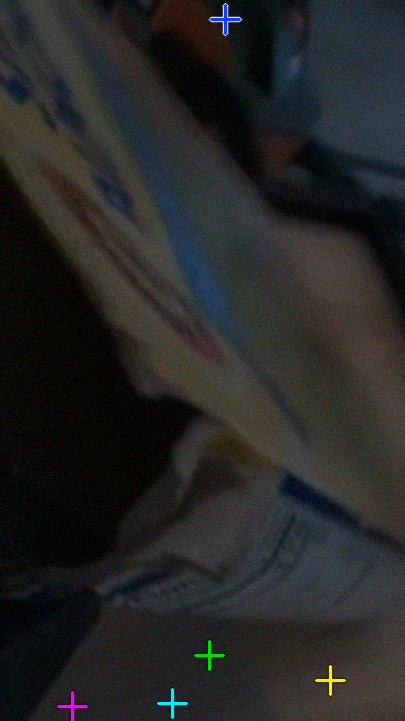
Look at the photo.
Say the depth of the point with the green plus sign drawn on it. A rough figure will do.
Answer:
0.29 meters
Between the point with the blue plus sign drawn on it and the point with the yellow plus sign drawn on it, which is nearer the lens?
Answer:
the point with the yellow plus sign drawn on it
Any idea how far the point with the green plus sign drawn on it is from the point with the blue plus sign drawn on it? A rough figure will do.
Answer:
0.36 meters
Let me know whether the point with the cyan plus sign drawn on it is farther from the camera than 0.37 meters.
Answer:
no
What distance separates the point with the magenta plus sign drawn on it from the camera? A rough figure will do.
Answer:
0.25 meters
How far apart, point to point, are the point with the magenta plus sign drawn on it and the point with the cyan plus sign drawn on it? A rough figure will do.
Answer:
0.04 meters
